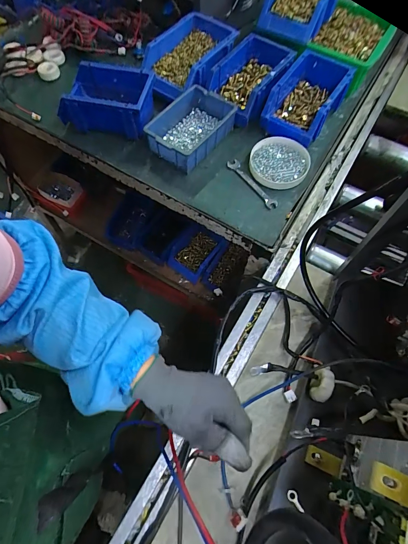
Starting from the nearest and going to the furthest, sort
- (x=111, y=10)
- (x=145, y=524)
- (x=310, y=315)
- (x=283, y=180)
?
(x=145, y=524)
(x=310, y=315)
(x=283, y=180)
(x=111, y=10)

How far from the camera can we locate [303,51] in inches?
24.24

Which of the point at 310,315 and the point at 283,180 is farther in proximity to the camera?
the point at 283,180

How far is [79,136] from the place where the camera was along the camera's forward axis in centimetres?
59.6

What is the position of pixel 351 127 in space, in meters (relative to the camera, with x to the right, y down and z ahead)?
(0.302, -0.296, 0.646)

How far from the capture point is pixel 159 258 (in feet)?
2.971

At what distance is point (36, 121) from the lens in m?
0.590

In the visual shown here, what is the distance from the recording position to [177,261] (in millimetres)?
919

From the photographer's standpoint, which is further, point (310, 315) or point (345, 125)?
point (345, 125)

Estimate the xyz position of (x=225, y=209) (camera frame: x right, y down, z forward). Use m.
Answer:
(0.037, -0.105, 0.532)

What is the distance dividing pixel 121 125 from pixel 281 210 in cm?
32.6

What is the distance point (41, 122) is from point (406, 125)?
0.759 metres

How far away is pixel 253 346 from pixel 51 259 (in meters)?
0.293

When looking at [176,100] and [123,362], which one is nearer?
[123,362]

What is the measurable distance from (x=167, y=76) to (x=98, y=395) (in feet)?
1.991

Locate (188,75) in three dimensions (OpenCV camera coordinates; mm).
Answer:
(-31, -390, 622)

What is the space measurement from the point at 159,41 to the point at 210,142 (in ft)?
0.825

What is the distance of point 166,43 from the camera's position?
67.9cm

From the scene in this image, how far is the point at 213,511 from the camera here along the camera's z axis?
14.80 inches

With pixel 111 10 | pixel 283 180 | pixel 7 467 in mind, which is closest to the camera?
pixel 7 467

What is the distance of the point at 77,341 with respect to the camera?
1.041 ft

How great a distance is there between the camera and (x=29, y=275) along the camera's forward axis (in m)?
0.297

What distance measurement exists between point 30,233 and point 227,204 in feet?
1.059
